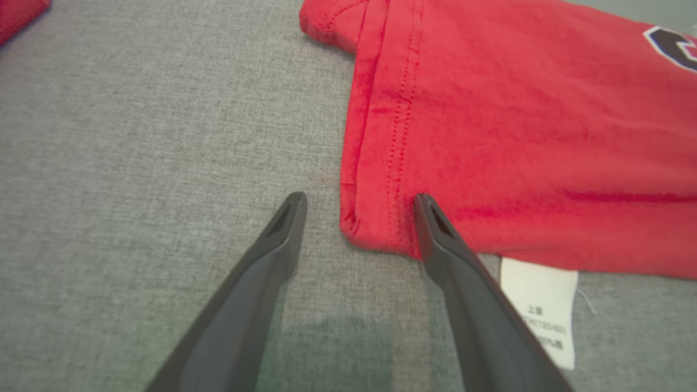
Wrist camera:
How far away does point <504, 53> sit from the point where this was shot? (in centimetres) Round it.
Its depth is about 12 centimetres.

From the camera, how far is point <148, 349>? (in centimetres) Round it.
Close to 8 centimetres.

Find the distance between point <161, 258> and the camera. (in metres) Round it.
That's 0.09 metres.

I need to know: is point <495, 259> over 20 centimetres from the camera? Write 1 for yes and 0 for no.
0

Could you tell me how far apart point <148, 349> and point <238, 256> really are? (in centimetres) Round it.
Approximately 3 centimetres.

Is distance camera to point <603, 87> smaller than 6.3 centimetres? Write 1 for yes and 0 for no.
0

